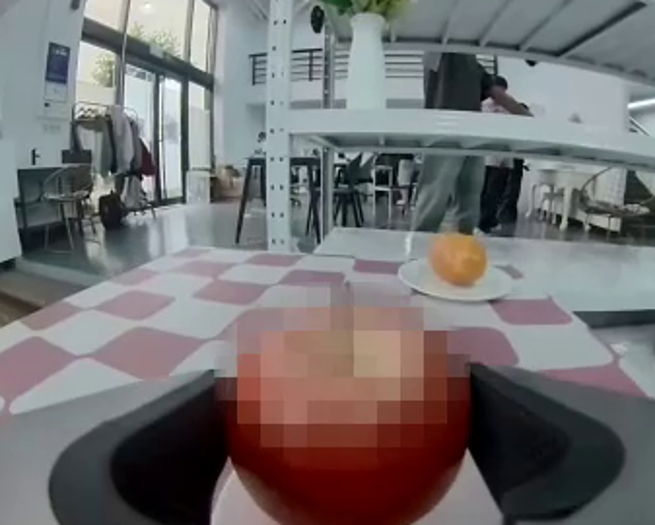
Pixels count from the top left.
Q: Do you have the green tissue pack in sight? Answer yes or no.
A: no
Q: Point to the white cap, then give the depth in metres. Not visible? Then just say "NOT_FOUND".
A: NOT_FOUND
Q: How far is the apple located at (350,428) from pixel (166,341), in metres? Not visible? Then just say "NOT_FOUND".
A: about 0.23 m
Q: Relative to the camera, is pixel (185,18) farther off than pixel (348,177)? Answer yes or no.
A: yes
